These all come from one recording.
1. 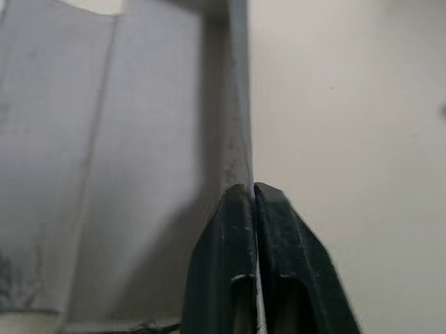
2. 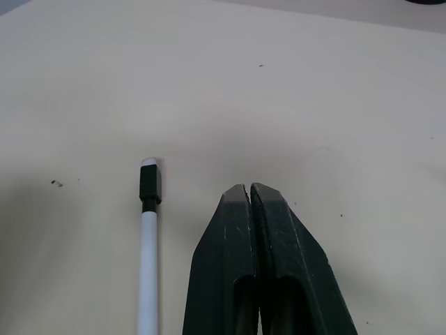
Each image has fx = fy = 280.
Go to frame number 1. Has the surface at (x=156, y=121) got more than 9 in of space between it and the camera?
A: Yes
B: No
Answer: B
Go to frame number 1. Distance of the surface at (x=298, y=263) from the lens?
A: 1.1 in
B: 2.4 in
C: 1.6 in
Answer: B
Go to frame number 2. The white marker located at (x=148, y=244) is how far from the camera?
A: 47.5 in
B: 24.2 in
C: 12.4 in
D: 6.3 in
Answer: D
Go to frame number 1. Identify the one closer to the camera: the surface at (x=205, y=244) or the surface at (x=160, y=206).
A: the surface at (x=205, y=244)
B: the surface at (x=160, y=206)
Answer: A
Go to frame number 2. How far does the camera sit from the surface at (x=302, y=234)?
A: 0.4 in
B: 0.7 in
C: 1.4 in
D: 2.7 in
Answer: D
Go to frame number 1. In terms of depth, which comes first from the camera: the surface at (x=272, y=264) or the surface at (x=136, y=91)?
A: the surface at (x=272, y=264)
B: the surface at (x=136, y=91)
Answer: A
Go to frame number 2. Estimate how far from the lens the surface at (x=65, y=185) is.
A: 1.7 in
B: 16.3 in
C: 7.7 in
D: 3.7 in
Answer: C
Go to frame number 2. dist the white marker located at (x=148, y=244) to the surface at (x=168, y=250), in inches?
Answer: 0.5 in.
